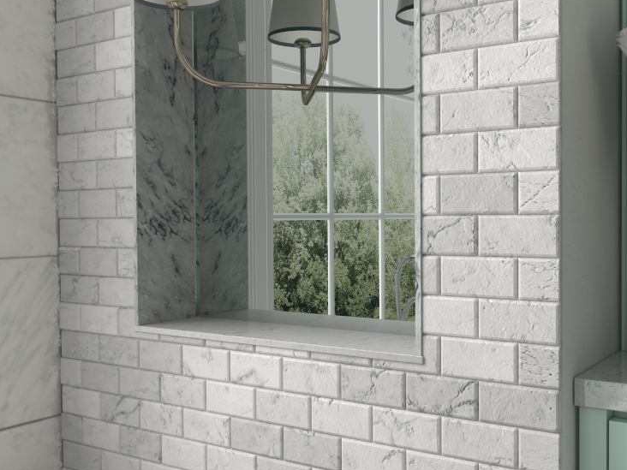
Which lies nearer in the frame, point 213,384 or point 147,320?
point 213,384

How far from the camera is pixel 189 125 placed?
5.92 feet

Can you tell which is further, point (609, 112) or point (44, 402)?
point (44, 402)

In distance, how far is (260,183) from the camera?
171 centimetres

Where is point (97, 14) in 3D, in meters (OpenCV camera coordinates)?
(-0.49, -0.50, 1.74)

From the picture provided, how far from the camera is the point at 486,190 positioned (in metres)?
1.20

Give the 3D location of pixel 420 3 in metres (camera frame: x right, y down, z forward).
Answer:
(0.18, -0.39, 1.26)

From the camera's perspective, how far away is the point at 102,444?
69.4 inches

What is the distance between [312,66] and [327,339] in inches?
23.0

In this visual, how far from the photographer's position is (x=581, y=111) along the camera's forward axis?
1229 mm

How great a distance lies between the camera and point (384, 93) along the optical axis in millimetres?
1518

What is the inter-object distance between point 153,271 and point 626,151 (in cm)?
102

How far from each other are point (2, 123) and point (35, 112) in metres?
0.09

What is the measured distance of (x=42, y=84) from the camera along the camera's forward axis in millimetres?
1801

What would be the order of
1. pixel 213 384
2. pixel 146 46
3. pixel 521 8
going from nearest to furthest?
pixel 521 8
pixel 213 384
pixel 146 46

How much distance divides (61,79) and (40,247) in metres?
0.40

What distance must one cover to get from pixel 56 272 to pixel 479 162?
1.10 meters

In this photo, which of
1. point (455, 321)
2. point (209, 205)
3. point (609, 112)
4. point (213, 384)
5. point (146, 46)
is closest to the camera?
point (455, 321)

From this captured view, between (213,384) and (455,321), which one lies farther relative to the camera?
(213,384)

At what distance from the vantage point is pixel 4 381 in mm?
1727

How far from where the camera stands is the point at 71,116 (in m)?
1.80

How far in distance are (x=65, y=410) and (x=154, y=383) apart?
325 millimetres

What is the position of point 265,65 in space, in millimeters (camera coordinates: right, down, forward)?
(-106, -377, 1691)
